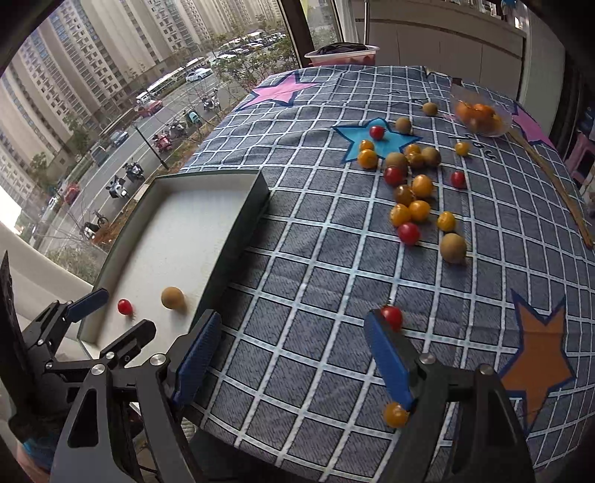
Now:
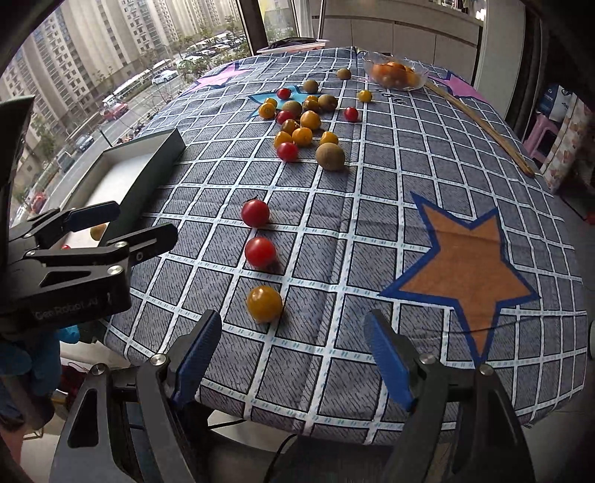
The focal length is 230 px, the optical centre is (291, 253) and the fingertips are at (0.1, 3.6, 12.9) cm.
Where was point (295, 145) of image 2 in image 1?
[415, 225]
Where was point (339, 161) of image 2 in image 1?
[462, 255]
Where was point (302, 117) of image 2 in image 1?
[414, 180]
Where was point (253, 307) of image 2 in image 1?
[391, 420]
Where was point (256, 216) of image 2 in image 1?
[392, 324]
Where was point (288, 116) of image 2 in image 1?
[398, 177]
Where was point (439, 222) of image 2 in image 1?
[527, 321]
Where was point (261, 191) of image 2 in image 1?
[385, 283]
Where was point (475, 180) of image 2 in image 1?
[554, 266]
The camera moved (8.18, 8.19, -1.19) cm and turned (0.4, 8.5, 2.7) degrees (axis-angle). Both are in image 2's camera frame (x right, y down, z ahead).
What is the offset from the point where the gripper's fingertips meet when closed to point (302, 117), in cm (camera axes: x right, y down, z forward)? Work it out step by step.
Match in image 1: (414, 180)
Lens distortion: too large to triangulate
Depth ≈ 23.4 cm
Right of the camera ≈ 1.3 cm
Down from the camera ≈ -16.0 cm
Offset = (right, down, depth) - fingertips = (1.3, -16.0, 23.4) - (0.1, 3.6, 12.9) = (1.2, -19.6, 10.5) cm
Between the fingers? no
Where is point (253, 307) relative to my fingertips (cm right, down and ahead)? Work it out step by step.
Match in image 1: (391, 420)
Lens distortion: too large to triangulate
Depth ≈ 13.7 cm
Right of the camera ≈ -2.4 cm
Down from the camera ≈ 3.3 cm
Offset = (right, down, depth) - fingertips = (-2.4, 3.3, 13.7) - (0.1, 3.6, 12.9) = (-2.5, -0.3, 0.8) cm
Between the fingers? maybe
